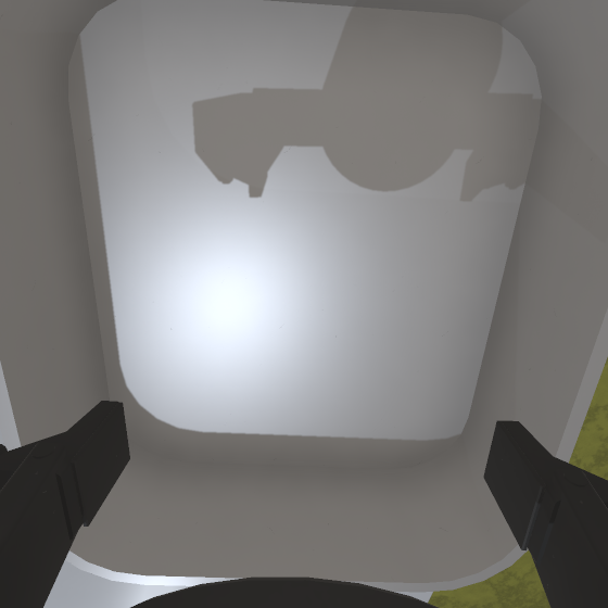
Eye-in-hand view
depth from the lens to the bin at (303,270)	10in.
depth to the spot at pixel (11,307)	7in.
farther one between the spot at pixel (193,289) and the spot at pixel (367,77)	The spot at pixel (193,289).
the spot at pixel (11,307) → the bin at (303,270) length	6in.
